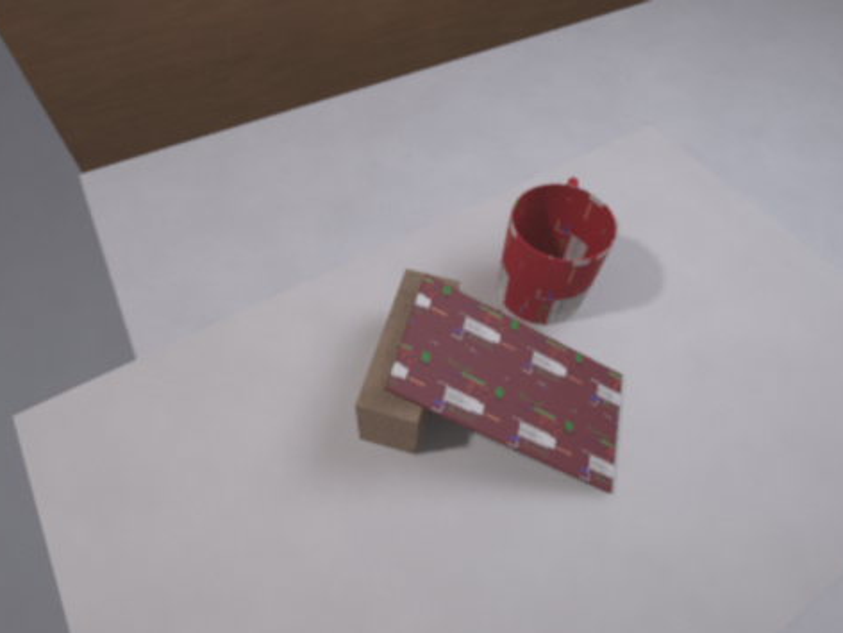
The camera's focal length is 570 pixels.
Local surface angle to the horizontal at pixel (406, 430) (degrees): 90
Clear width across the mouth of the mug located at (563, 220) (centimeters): 7.8
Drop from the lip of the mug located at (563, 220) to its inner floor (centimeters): 8.5
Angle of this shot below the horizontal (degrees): 56
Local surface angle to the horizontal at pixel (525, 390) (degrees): 23
